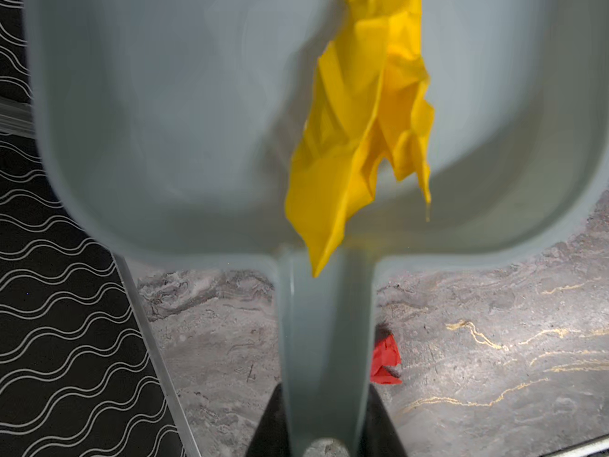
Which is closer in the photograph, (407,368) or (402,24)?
(402,24)

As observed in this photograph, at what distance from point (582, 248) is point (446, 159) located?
1.250 feet

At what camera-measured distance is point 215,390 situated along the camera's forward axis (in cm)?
48.0

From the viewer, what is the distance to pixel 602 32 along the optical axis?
56 mm

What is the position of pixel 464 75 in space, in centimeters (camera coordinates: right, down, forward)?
(4.2, -3.7, 7.7)

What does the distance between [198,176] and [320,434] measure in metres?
0.069

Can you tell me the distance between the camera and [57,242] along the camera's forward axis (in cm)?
52.5

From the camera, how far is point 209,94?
0.282 ft

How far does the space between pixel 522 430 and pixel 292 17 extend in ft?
1.547

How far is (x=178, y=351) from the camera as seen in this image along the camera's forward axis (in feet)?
1.638

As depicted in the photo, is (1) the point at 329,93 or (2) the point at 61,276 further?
(2) the point at 61,276

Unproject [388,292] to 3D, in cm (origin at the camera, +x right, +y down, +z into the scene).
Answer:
(11.3, 7.8, 40.1)

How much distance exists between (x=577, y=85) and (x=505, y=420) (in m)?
0.430

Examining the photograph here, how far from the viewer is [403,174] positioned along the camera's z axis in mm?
79

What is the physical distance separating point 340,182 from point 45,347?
0.536 metres

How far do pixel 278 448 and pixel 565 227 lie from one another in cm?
7.2

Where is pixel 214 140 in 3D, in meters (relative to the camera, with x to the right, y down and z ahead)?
(-0.024, -0.023, 0.087)

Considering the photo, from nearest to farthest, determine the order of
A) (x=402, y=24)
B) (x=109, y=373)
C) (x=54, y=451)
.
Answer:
(x=402, y=24)
(x=54, y=451)
(x=109, y=373)

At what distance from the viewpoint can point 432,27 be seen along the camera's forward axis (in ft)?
0.251

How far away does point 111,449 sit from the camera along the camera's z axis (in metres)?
0.456

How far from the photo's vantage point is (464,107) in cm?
7.8

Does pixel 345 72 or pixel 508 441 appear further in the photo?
pixel 508 441

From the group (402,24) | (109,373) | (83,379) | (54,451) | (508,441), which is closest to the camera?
(402,24)
